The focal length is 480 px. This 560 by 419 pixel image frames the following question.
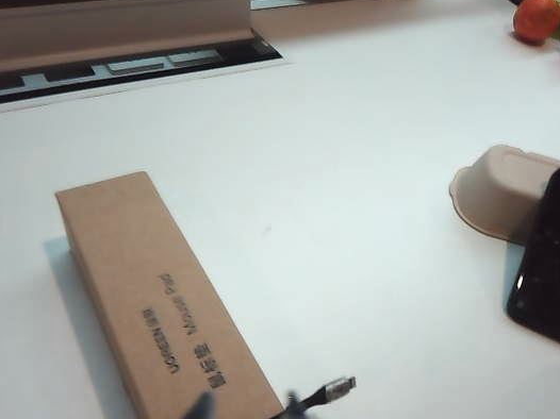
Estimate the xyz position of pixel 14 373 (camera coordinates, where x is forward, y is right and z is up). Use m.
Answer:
(0.326, -0.175, -0.109)

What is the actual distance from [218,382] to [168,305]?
0.059m

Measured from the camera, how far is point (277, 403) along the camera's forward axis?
0.267 metres

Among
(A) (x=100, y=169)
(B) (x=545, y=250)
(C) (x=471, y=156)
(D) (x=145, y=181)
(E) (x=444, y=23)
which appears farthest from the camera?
(E) (x=444, y=23)

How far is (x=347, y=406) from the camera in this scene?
0.339m

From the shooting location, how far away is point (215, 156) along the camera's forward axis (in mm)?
514

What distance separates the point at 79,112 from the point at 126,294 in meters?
0.306

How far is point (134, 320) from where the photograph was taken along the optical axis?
29.3 cm

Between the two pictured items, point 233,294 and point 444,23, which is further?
point 444,23

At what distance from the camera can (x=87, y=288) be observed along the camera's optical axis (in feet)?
1.236

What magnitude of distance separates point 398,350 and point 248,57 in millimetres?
462

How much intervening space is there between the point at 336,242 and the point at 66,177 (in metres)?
0.261

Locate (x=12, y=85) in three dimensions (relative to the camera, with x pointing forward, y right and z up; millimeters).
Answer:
(553, -297, 138)

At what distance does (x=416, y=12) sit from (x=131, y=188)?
0.723m

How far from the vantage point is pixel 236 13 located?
719 mm

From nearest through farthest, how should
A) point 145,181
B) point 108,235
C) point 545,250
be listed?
point 108,235 → point 145,181 → point 545,250

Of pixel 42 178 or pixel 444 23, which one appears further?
pixel 444 23

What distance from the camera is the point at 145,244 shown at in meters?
0.334

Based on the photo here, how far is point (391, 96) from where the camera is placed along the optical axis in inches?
25.95

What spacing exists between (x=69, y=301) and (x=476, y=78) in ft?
2.115

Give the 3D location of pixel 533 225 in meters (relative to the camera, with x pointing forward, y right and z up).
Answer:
(0.442, 0.235, -0.015)

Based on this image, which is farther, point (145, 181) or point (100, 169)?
point (100, 169)

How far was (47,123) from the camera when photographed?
51.4 cm
